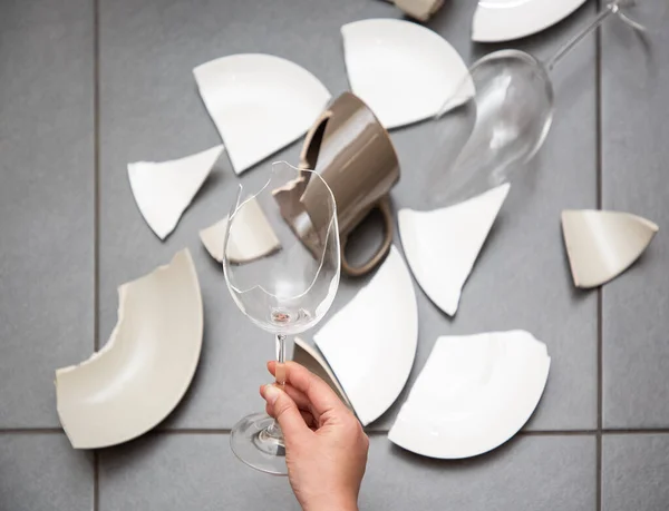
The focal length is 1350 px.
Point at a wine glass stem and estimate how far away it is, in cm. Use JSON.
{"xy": [279, 382], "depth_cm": 84.4}
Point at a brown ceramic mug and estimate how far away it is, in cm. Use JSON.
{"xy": [354, 168], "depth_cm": 93.5}
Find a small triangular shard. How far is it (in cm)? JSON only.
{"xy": [448, 244], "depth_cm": 97.9}
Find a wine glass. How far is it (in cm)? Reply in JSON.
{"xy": [281, 279], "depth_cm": 86.9}
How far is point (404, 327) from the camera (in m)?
0.97
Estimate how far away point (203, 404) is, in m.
0.97
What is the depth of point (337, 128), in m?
0.94
